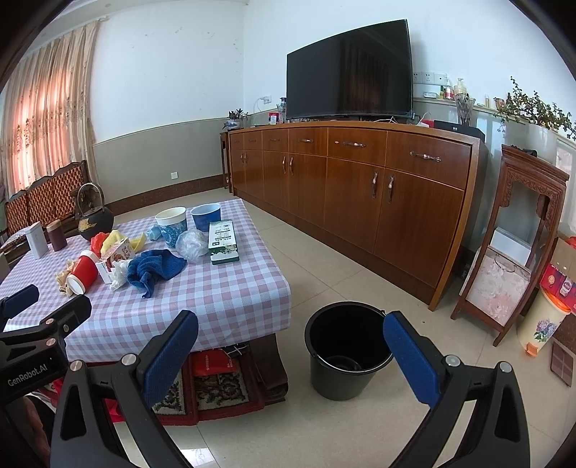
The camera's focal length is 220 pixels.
the green-white box grip opening:
5 centimetres.
depth to the green-white box:
39 centimetres.
real distance the long wooden sideboard at x=391, y=195 to the black bucket at x=346, y=346:
67 centimetres.
closest to lens, the long wooden sideboard or the black bucket:
The black bucket.
